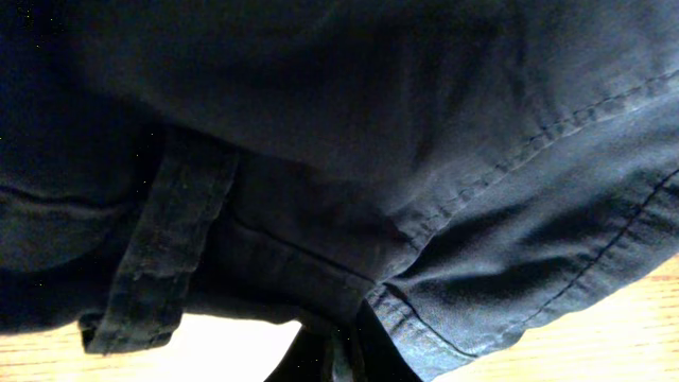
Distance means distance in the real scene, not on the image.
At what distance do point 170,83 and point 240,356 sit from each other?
104mm

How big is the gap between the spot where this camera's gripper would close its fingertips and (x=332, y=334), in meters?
0.02

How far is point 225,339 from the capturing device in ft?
0.41

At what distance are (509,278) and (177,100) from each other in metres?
0.12

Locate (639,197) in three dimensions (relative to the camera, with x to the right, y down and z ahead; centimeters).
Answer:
(9.7, 0.2, 11.2)

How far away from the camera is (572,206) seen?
0.11 metres

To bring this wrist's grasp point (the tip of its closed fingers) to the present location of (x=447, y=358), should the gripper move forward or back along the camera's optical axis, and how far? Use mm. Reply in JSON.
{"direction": "forward", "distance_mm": 35}

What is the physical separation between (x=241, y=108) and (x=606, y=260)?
0.408 feet

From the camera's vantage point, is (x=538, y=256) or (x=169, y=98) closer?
(x=169, y=98)

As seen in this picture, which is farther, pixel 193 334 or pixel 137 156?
pixel 193 334

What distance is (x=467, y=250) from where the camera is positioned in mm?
114

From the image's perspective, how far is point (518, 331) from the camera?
0.425ft

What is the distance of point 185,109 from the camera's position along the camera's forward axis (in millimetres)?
76

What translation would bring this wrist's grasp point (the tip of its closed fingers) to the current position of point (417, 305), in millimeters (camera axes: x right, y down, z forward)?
(27, 6, 24)

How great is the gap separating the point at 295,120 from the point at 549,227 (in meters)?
0.09

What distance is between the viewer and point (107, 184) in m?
0.08

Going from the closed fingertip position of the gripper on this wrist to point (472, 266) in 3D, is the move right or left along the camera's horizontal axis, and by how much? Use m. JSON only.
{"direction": "right", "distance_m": 0.045}

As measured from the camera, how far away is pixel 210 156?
0.08m

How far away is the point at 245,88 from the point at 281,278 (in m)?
0.05

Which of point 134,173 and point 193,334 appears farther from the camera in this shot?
point 193,334

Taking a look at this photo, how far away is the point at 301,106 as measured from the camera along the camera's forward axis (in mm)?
81

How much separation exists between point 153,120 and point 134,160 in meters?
0.01

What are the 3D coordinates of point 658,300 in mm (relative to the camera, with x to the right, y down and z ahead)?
(127, 44, 137)

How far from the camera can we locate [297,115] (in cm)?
8.1

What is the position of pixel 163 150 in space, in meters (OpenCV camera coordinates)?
(-0.041, -0.010, 0.079)
